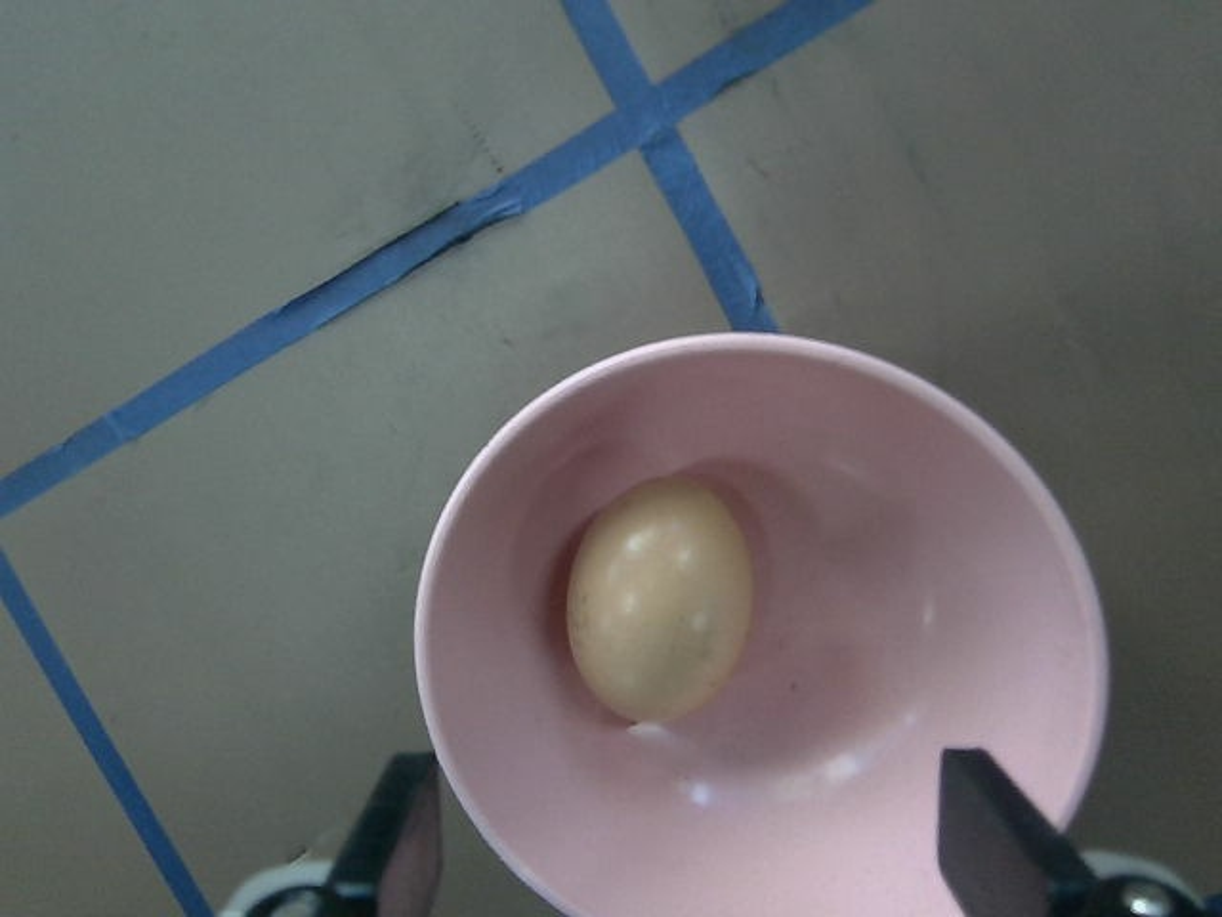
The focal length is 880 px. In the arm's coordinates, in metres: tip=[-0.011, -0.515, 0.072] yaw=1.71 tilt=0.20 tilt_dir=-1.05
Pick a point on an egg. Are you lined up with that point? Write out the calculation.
Egg: at (659, 581)
Where the gripper would land: (703, 688)
Gap right in the image ≈ -0.010 m
Gap up in the image ≈ 0.025 m
Image right, in the arm's axes = (cos(yaw), sin(yaw)) = (cos(1.71), sin(1.71)) = (-0.139, 0.990)
Image up, in the arm's axes = (-sin(yaw), cos(yaw)) = (-0.990, -0.139)
Move = gap right * image right + gap up * image up = -0.010 * (-0.139, 0.990) + 0.025 * (-0.990, -0.139) = (-0.023, -0.013) m
New position = tip + move = (-0.011, -0.515) + (-0.023, -0.013) = (-0.034, -0.528) m
Length of the move = sqrt((-0.023)^2 + (-0.013)^2) = 0.026 m
Lined up (within 0.02 m)? 0.026 >= 0.02, so no
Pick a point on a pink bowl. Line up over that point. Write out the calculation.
Pink bowl: at (927, 606)
Where the gripper would land: (703, 688)
Gap right in the image ≈ 0.050 m
Gap up in the image ≈ 0.016 m
Image right, in the arm's axes = (cos(yaw), sin(yaw)) = (cos(1.71), sin(1.71)) = (-0.139, 0.990)
Image up, in the arm's axes = (-sin(yaw), cos(yaw)) = (-0.990, -0.139)
Move = gap right * image right + gap up * image up = 0.050 * (-0.139, 0.990) + 0.016 * (-0.990, -0.139) = (-0.023, 0.047) m
New position = tip + move = (-0.011, -0.515) + (-0.023, 0.047) = (-0.034, -0.468) m
Length of the move = sqrt((-0.023)^2 + 0.047^2) = 0.052 m
Already lined up (within 0.02 m)? 0.052 >= 0.02, so no
